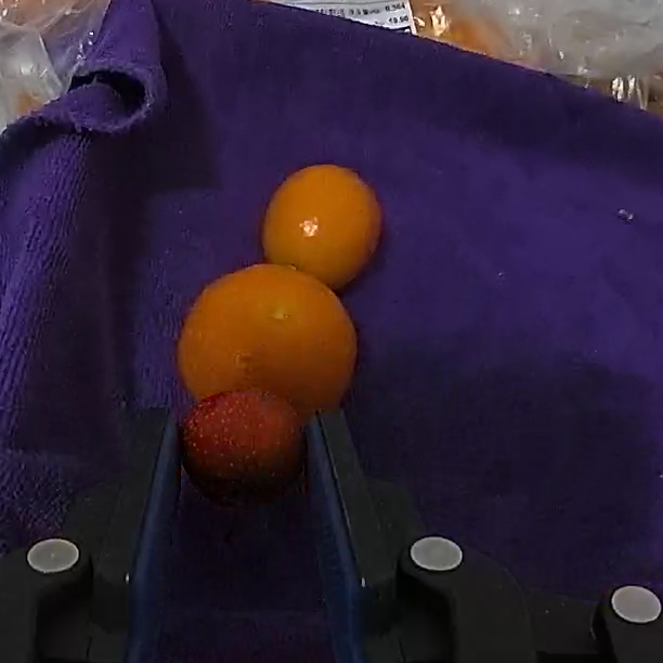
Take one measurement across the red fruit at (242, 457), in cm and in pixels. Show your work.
Actual size ≈ 2.0 cm
Edge pixels: (242, 389), (242, 503)
Size in the image = 503 - 389 = 114 px
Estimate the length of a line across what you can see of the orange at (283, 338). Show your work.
Actual size ≈ 3.8 cm
Edge pixels: (183, 325), (356, 349)
Size in the image = √((356 - 183)² + (349 - 325)²) = 175 px
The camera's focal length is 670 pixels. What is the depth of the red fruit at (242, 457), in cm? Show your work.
Distance = focal length · actual size / size in the image = 670 · 2.0 / 114 = 11.8 cm
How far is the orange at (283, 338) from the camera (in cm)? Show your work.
Distance = focal length · actual size / size in the image = 670 · 3.8 / 175 = 14.5 cm
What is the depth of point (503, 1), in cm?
25.6
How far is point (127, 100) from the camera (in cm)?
17.2
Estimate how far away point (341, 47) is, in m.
0.23
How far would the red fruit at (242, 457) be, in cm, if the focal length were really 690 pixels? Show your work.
Distance = focal length · actual size / size in the image = 690 · 2.0 / 114 = 12.1 cm
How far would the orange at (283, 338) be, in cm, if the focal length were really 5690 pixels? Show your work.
Distance = focal length · actual size / size in the image = 5690 · 3.8 / 175 = 123.6 cm
